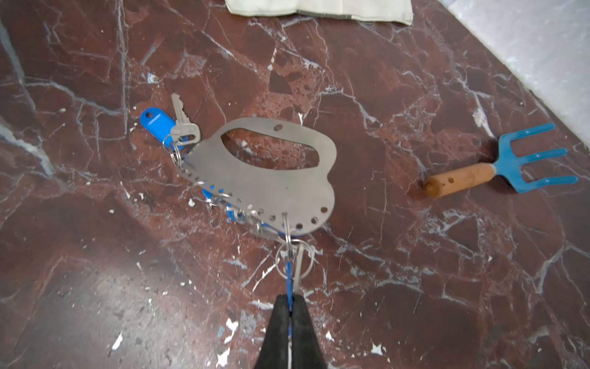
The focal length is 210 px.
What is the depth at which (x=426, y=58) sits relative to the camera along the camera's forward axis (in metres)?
0.275

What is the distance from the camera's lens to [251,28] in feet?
0.773

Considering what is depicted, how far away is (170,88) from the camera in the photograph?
0.680 ft

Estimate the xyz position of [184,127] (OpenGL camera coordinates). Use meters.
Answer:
(-0.099, 0.052, -0.198)

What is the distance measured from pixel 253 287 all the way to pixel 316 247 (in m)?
0.069

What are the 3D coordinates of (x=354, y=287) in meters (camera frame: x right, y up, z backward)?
(0.065, -0.094, -0.205)

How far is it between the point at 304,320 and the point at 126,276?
0.569 feet

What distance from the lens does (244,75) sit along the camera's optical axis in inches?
8.81

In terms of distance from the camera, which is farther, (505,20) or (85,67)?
(505,20)

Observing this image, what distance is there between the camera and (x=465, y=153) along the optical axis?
0.259 metres

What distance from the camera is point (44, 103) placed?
0.185m

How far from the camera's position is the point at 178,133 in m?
0.195

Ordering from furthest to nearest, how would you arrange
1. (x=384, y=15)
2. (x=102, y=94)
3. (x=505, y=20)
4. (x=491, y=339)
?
1. (x=505, y=20)
2. (x=384, y=15)
3. (x=491, y=339)
4. (x=102, y=94)

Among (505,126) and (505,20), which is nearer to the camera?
(505,126)

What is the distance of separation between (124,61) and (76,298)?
0.663ft

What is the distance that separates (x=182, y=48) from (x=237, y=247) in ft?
0.654

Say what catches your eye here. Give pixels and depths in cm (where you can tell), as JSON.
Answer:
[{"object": "key ring", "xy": [271, 178]}, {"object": "silver key", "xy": [182, 128], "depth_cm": 19.7}]

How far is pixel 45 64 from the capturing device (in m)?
0.191
